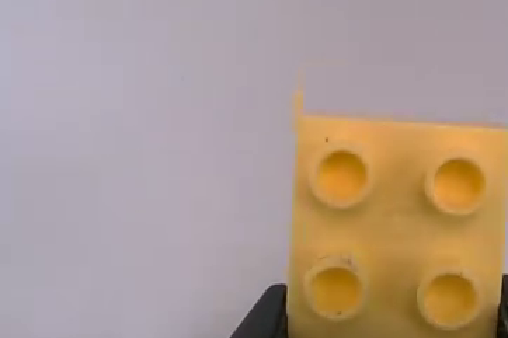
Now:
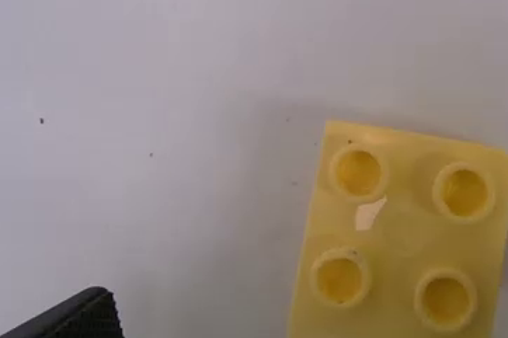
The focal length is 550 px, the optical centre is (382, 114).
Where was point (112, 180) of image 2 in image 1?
[231, 148]
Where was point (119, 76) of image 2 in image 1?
[241, 103]
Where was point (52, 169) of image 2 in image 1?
[199, 140]
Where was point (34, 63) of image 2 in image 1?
[197, 93]
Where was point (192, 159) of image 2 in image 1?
[273, 142]
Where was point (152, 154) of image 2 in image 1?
[253, 138]
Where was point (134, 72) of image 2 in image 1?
[248, 102]
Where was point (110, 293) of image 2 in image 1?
on the gripper
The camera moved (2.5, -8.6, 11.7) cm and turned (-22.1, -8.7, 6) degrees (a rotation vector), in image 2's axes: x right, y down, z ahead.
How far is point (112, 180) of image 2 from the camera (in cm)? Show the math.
Same point in image 1: (231, 148)
Lens distortion: small
With the camera's turn undone = (231, 148) rotated by (22.1, 8.7, -6) degrees = (307, -56)
Parallax in y = -56 - 180 = -236 px
Pixels from centre = -56 - 114 = -170 px
Depth = (focal length * move down - pixels from centre * move ahead) / parallax = (550 * (-8.6) - (-170) * 11.7) / (-236) = (-4730 - (-1989)) / (-236) = -2741 / (-236) = 11.6 cm
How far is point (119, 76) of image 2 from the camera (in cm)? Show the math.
Same point in image 1: (241, 103)
Lens distortion: small
With the camera's turn undone = (241, 103) rotated by (22.1, 8.7, -6) degrees = (308, -107)
Parallax in x = 308 - 119 = 189 px
Pixels from centre = 308 - 382 = -74 px
Depth = (focal length * move right - pixels from centre * move ahead) / parallax = (550 * 2.5 - (-74) * 11.7) / 189 = (1375 - (-865.8)) / 189 = 2240.8 / 189 = 11.9 cm
